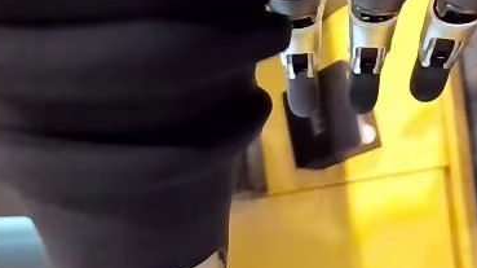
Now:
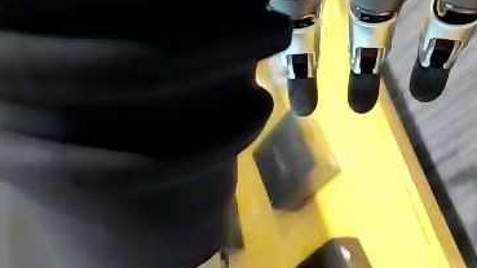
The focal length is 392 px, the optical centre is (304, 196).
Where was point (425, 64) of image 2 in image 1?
on the gripper
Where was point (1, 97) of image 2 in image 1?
on the gripper
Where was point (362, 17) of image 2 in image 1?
on the gripper
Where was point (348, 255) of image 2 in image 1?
hidden
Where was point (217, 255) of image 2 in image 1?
on the gripper
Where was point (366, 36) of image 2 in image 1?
on the gripper
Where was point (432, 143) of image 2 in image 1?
out of view
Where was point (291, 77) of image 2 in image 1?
on the gripper
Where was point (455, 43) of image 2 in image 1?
on the gripper
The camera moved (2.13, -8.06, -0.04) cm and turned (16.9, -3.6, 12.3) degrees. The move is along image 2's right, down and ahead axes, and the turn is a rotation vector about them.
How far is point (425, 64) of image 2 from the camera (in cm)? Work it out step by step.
Same point in image 1: it moves with the camera, so can't triangulate
Estimated depth ≈ 16.1 cm
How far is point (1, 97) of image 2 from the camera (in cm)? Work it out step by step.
Same point in image 1: it moves with the camera, so can't triangulate
Estimated depth ≈ 4.7 cm
